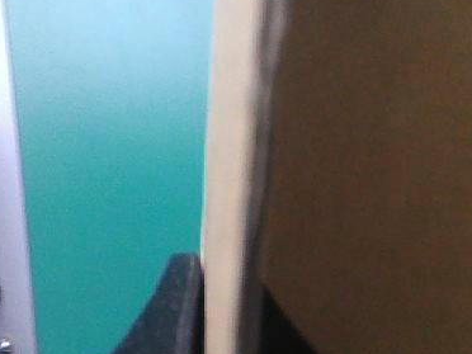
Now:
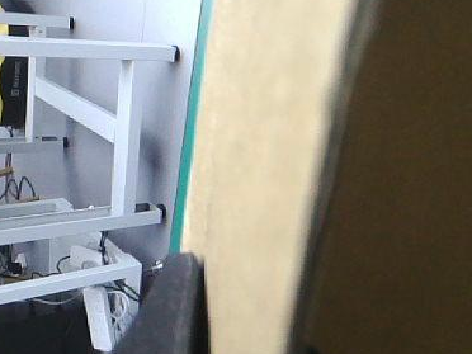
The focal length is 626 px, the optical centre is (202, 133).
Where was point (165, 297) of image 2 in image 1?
on the gripper
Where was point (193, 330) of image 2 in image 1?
on the gripper
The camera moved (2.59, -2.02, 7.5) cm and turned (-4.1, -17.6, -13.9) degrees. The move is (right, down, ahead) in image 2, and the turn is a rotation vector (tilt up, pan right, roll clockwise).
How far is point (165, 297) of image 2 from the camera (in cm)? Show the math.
Same point in image 1: it moves with the camera, so can't triangulate
Depth by eye ≈ 9.7 cm
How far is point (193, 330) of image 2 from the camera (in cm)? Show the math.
Same point in image 1: it moves with the camera, so can't triangulate
Depth by eye ≈ 8.9 cm
